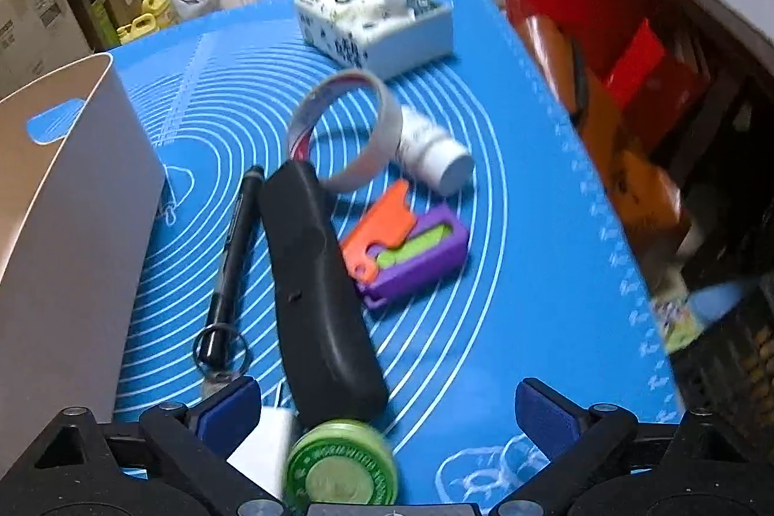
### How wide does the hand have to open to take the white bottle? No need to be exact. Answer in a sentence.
For the white bottle, the width is 5 cm.

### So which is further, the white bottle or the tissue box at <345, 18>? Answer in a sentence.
Depth comparison of the white bottle and the tissue box at <345, 18>: the farther is the tissue box.

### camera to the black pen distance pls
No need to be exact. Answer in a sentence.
From the viewpoint of this photo, the black pen is 22 cm away.

